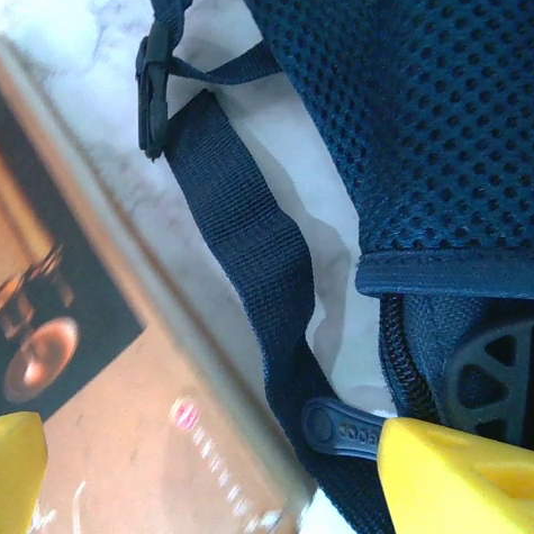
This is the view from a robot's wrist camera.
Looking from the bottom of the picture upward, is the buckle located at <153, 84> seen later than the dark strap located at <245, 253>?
Yes.
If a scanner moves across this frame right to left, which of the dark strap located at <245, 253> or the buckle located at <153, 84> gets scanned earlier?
The dark strap.
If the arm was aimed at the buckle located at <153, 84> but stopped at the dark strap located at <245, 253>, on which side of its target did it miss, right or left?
Right.
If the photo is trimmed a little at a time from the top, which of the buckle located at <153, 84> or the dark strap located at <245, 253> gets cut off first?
The buckle.
